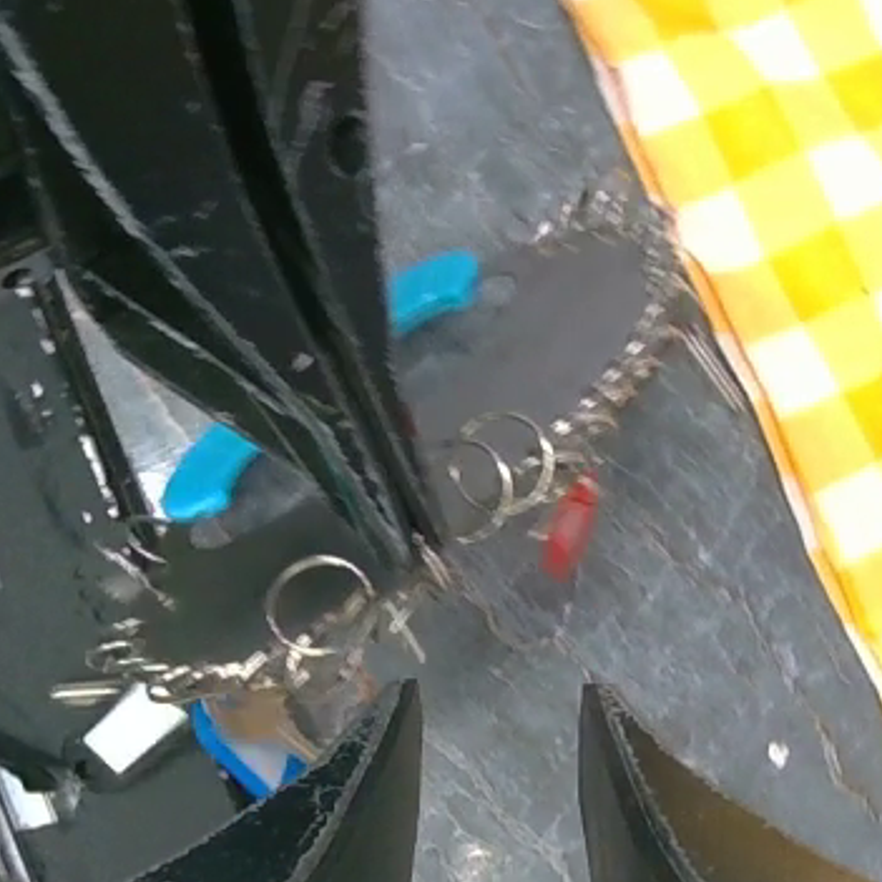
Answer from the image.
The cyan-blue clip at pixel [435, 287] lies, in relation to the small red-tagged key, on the left side of it in the image.
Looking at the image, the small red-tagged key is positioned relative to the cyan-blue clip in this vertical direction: down.
